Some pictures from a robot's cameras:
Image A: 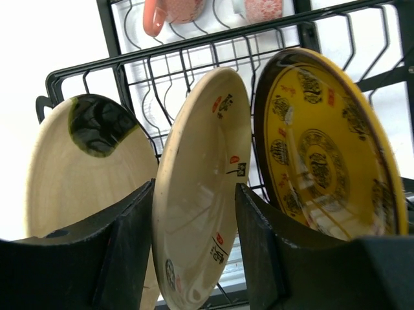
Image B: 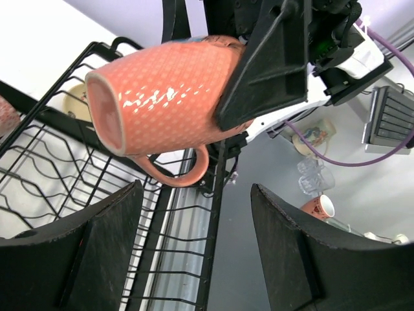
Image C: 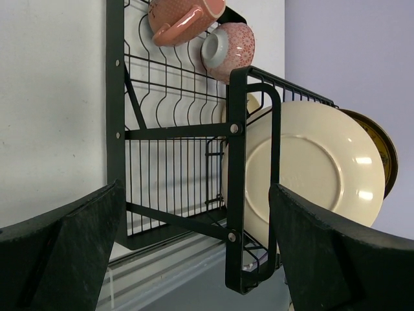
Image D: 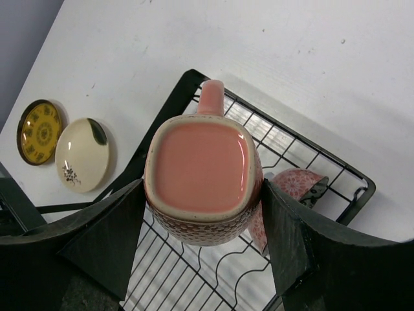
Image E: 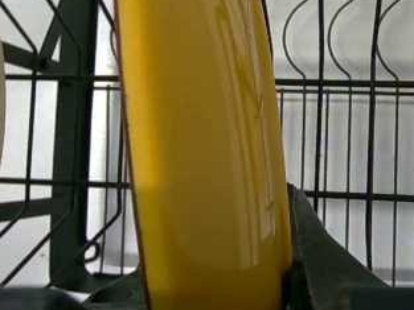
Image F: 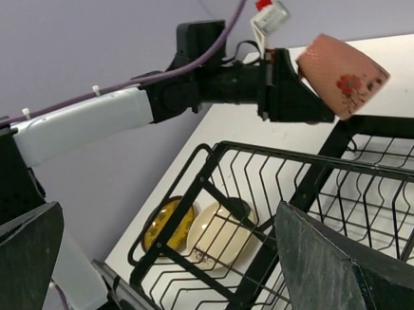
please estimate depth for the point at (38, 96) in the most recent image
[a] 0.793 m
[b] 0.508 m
[a]

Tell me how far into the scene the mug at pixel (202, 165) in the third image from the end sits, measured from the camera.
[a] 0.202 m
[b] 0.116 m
[b]

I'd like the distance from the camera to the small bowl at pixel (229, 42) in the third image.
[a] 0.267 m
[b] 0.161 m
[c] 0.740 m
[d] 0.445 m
[d]

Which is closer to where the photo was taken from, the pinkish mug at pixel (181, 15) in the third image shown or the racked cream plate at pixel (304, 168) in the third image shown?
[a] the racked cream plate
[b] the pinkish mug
[a]

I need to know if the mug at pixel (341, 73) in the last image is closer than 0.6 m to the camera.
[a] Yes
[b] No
[a]

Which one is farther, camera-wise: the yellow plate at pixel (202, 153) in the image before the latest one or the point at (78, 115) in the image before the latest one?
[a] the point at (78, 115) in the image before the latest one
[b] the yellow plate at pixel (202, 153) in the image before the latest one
[a]

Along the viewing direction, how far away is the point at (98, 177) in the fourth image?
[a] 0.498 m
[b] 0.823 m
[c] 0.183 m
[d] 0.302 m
[a]

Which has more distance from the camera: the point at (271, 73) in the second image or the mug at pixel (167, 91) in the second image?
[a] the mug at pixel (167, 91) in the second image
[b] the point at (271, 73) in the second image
[b]

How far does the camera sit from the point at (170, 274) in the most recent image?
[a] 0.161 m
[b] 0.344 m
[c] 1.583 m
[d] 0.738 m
[d]

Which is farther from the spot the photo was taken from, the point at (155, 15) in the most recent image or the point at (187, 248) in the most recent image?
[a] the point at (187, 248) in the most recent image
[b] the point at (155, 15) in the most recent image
[b]

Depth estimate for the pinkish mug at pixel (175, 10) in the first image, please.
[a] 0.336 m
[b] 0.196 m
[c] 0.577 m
[a]

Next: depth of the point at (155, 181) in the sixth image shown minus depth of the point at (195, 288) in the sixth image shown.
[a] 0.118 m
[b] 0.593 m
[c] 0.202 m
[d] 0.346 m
[d]

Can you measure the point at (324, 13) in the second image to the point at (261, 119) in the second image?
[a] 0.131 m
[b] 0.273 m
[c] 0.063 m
[b]

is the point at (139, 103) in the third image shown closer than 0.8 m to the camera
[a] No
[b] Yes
[b]

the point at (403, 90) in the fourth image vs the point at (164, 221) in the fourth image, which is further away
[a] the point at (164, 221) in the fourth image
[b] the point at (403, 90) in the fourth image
[b]

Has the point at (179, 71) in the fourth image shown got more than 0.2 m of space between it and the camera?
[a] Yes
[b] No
[a]

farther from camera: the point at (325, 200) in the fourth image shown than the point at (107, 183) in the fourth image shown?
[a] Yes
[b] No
[b]

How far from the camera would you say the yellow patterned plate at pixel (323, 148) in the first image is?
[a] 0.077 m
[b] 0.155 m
[b]

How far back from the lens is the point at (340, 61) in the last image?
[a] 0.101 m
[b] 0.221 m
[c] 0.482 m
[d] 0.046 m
[c]

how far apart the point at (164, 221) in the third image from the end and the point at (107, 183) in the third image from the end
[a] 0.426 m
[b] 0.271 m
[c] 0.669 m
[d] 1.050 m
[a]

